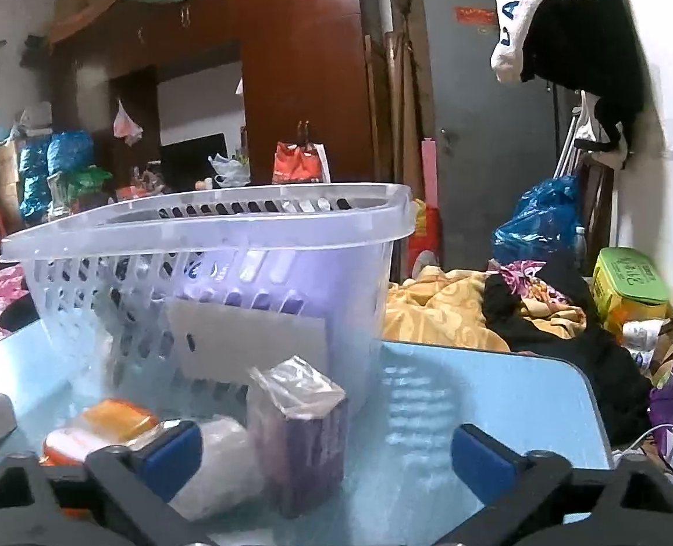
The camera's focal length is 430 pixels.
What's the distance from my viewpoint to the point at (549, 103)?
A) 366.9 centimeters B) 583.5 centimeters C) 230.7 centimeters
C
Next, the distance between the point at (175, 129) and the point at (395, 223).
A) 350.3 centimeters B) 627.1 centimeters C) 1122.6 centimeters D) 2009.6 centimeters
A
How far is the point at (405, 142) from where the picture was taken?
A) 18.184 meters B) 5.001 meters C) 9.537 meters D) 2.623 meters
D
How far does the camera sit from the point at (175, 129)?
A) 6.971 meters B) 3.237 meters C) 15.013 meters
B
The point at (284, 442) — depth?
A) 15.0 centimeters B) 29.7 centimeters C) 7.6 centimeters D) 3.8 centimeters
A
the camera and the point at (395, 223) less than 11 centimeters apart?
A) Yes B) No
B
